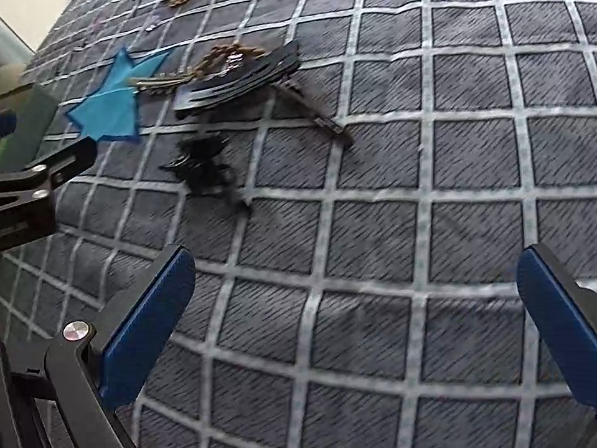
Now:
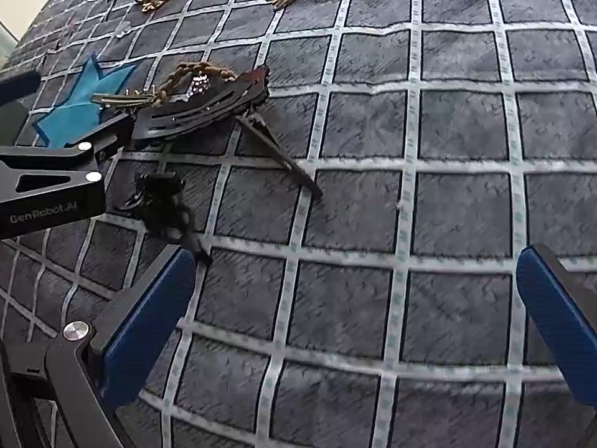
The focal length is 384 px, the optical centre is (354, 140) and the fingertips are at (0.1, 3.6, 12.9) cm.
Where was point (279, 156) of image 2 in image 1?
[311, 116]
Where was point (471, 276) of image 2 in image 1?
[487, 204]
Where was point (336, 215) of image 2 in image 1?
[365, 160]
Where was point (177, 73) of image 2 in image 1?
[211, 54]
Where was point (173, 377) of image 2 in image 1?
[215, 320]
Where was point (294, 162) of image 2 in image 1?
[325, 120]
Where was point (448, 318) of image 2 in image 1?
[470, 241]
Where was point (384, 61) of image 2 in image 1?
[400, 34]
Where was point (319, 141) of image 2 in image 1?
[347, 101]
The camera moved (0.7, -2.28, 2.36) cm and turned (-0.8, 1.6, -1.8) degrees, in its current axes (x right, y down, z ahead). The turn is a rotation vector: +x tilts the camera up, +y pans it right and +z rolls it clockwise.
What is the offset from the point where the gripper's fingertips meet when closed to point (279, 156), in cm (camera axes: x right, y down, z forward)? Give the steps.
Match in image 1: (311, 116)
Lens distortion: small
Without the rotation = (311, 116) rotated by (0.8, -1.6, 1.8) degrees = (301, 109)
Disparity in y = 109 - 156 = -47 px
Pixels from centre = 109 - 140 = -31 px
Depth = (focal length × move down - pixels from centre × move ahead) / disparity = (384 × (-2.28) - (-31) × 2.36) / (-47) = (-875.52 - (-73.16)) / (-47) = -802.36 / (-47) = 17.1 cm
Right of the camera = (x - centre x) × depth / focal length = (279 - 354) × 17.1 / 384 = -3.3 cm
Down from the camera = (y - centre y) × depth / focal length = (156 - 140) × 17.1 / 384 = 0.7 cm
From the fingertips = (right, down, depth) - fingertips = (-3.3, 0.7, 17.1) - (0.1, 3.6, 12.9) = (-3.4, -2.9, 4.2) cm
Between the fingers? no
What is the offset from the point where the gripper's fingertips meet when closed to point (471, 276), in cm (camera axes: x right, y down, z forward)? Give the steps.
Match in image 1: (487, 204)
Lens distortion: too large to triangulate
Estimated depth ≈ 12.5 cm
Right of the camera ≈ 4.1 cm
Down from the camera ≈ 4.8 cm
From the fingertips = (right, down, depth) - fingertips = (4.1, 4.8, 12.5) - (0.1, 3.6, 12.9) = (4.0, 1.2, -0.4) cm
Between the fingers? maybe
